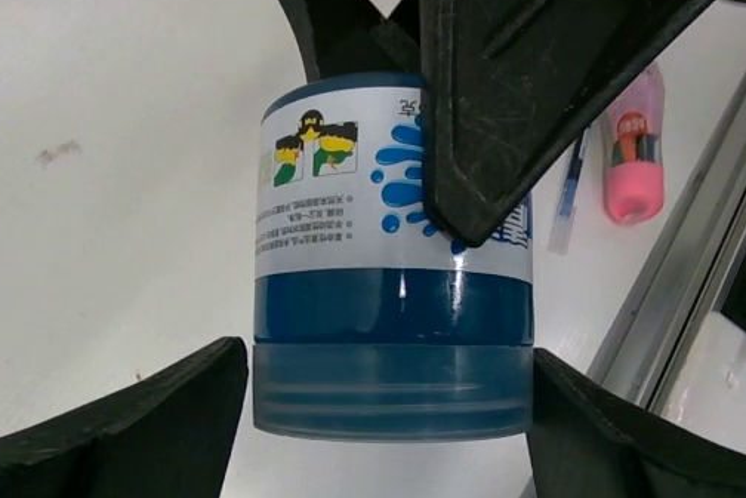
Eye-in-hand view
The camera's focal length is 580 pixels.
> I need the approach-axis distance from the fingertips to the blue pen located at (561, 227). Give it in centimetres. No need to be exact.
25
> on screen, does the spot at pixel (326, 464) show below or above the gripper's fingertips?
below
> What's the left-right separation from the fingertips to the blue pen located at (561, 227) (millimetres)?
130 to the right
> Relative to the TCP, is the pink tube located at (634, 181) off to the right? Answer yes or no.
yes
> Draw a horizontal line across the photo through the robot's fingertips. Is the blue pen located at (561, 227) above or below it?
above
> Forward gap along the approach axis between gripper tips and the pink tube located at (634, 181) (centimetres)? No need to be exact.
27
